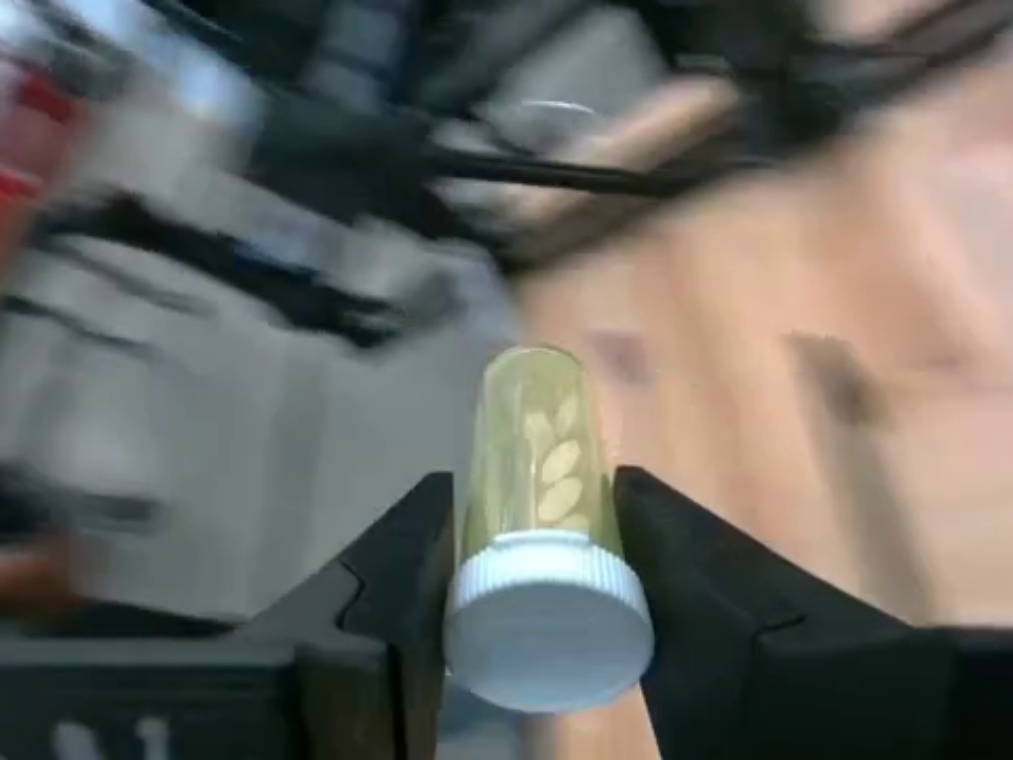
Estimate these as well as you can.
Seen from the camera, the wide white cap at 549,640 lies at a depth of 83 mm.
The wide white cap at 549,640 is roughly 24 mm across.
